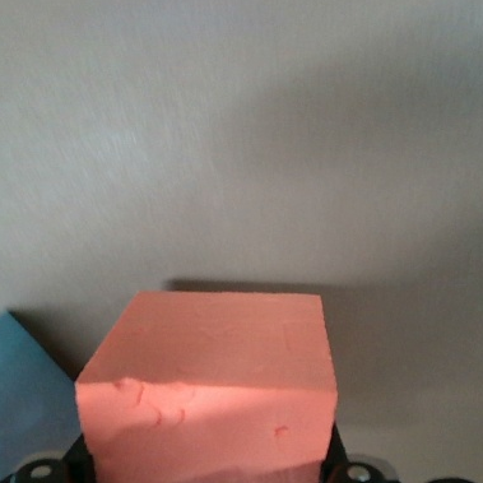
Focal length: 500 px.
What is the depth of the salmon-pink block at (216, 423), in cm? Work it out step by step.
True span ≈ 6.0 cm
Endpoints: (82, 423), (331, 423)
Span in pixels = 331 − 82 = 249 px
Distance from the camera = focal length × true span / span in pixels = 500 × 6.0 / 249 = 12.0 cm
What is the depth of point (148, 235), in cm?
18.1
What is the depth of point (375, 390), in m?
0.19
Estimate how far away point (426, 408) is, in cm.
18.8
